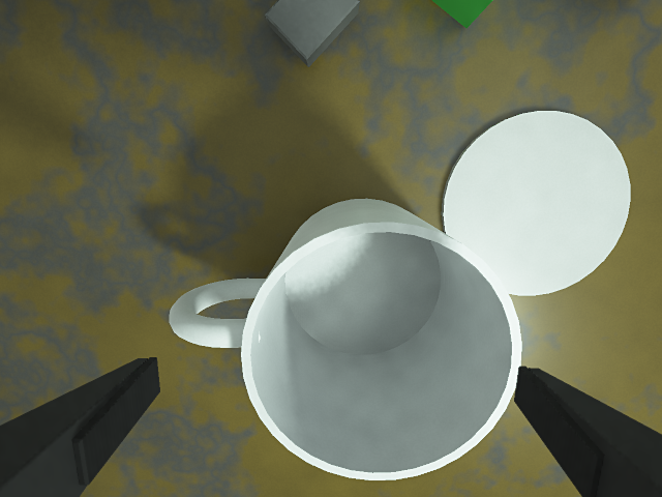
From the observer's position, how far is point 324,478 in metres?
0.234

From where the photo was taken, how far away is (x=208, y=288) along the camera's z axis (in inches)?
6.77

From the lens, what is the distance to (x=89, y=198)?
201mm

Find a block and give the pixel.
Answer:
[310,24]

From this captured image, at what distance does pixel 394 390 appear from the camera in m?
0.175

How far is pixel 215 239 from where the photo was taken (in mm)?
205

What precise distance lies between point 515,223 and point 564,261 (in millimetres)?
34

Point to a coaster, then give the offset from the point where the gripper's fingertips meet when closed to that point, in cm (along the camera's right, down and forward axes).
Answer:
(538, 200), offset (10.3, -5.7, 9.7)

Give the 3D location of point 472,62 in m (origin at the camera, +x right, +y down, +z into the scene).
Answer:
(0.068, -0.089, 0.186)

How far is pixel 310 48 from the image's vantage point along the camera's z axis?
0.561ft

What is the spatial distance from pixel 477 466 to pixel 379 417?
4.57 inches

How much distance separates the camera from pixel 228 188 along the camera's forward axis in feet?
0.654

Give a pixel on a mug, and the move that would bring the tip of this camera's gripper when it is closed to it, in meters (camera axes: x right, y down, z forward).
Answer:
(369, 342), offset (0.020, 0.018, 0.114)

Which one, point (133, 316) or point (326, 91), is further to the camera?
point (133, 316)

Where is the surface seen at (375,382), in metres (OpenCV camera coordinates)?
(0.022, 0.064, 0.185)

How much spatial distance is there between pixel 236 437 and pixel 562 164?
232 mm

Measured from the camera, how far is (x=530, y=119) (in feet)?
0.612

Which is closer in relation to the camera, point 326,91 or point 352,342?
point 326,91

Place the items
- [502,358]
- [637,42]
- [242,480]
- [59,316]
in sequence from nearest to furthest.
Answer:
[502,358] < [637,42] < [59,316] < [242,480]

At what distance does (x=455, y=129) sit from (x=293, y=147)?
8.1 cm
